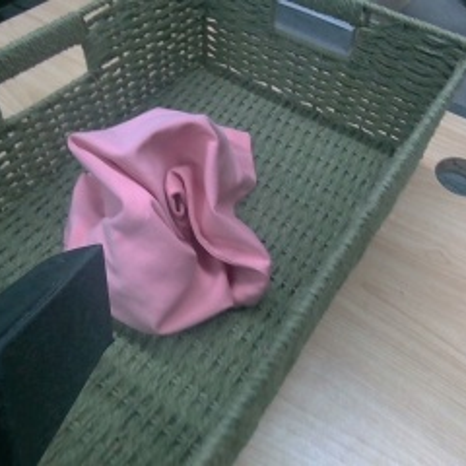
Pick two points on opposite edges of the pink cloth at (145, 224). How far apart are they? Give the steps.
Real span ≈ 11.7 cm
Edge pixels: (65, 238), (233, 209)
Apparent span = √((233 - 65)² + (238 - 209)²) = 170 px
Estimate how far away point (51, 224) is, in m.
0.331
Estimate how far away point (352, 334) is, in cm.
29.3
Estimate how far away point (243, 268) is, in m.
0.277
